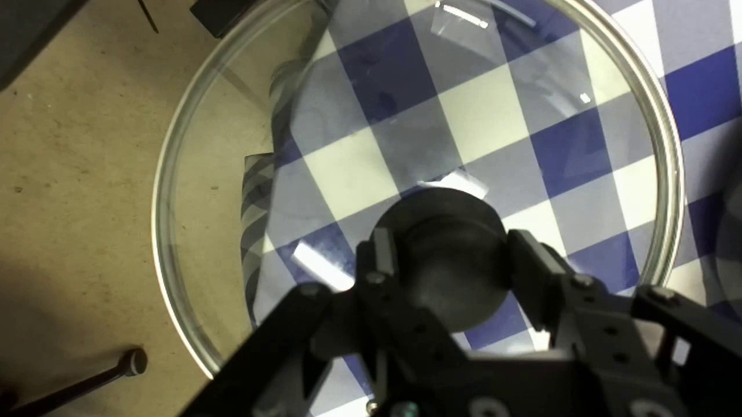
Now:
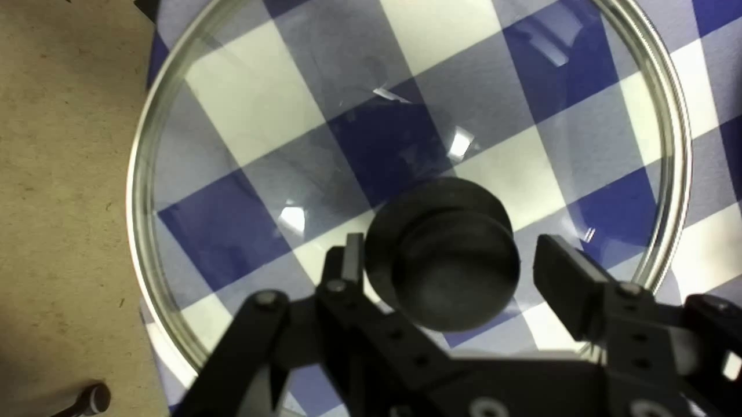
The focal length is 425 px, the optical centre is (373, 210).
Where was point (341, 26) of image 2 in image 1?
[415, 131]
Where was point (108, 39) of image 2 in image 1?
[161, 39]
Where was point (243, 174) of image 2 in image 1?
[337, 226]
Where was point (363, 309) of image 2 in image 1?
on the gripper
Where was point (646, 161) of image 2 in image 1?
[628, 226]
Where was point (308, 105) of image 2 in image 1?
[387, 182]
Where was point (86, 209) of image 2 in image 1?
[134, 192]
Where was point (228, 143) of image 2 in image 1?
[329, 206]
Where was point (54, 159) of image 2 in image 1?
[107, 146]
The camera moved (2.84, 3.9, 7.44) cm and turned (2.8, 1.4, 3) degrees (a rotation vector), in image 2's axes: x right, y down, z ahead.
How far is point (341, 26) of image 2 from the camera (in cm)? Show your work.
In image 1: (415, 131)
Lens distortion: small
With the camera's turn undone = (415, 131) rotated by (-2.8, -1.4, -3) degrees = (401, 151)
Parallax in y = 151 − 26 = 125 px
Pixels from centre = 151 − 210 = -59 px
Depth = (focal length × move down − pixels from centre × move ahead) ÷ parallax = (425 × 3.9 − (-59) × 7.44) ÷ 125 = (1657.5 − (-438.96)) ÷ 125 = 2096.46 ÷ 125 = 16.8 cm
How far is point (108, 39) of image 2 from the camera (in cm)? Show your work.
In image 1: (161, 39)
Lens distortion: small
With the camera's turn undone = (161, 39) rotated by (-2.8, -1.4, -3) degrees = (144, 72)
Parallax in x = 144 − 108 = 36 px
Pixels from centre = 144 − 373 = -229 px
Depth = (focal length × move right − pixels from centre × move ahead) ÷ parallax = (425 × 2.84 − (-229) × 7.44) ÷ 36 = (1207 − (-1703.76)) ÷ 36 = 2910.76 ÷ 36 = 80.9 cm
